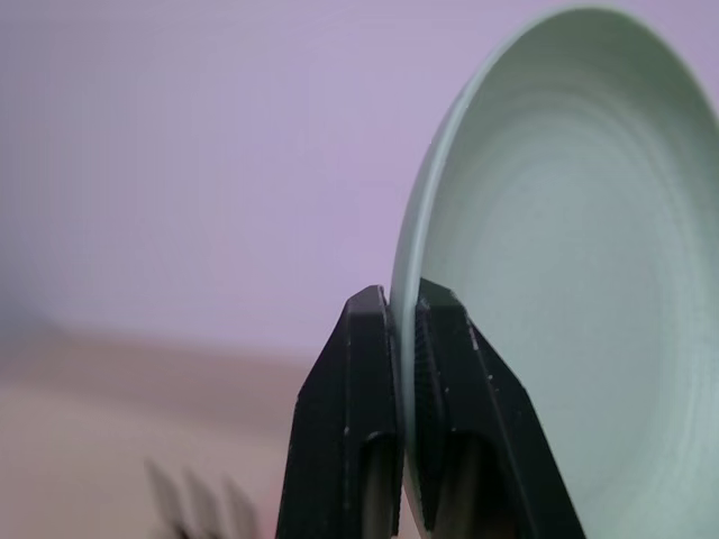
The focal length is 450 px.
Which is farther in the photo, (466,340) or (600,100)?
(600,100)

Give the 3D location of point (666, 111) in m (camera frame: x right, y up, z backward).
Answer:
(0.113, 0.057, -0.157)

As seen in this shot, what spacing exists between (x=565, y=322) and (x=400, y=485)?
99 mm

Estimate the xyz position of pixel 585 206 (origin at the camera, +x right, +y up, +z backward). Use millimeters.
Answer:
(80, 22, -150)

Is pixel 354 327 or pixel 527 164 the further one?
pixel 527 164

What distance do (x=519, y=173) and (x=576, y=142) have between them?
3.1cm

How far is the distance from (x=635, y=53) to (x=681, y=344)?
0.374 feet

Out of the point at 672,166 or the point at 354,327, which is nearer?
the point at 354,327

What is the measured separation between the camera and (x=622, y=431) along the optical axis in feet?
0.522

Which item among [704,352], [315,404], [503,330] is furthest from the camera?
[704,352]

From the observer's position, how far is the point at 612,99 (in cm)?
14.8

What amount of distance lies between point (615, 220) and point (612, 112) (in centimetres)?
3.8

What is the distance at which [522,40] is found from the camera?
0.112m

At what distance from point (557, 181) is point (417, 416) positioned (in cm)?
10.4

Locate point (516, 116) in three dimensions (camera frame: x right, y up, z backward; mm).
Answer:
(47, 44, -127)

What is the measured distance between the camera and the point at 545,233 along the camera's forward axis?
0.138 m

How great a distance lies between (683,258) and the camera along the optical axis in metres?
0.177

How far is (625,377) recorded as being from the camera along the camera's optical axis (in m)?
0.161

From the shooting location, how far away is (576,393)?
14.6 centimetres

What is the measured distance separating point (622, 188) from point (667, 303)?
5.3cm

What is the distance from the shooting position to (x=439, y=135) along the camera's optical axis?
8.8cm

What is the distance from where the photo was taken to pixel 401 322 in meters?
0.077

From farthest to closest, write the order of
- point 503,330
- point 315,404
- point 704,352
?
point 704,352 > point 503,330 > point 315,404
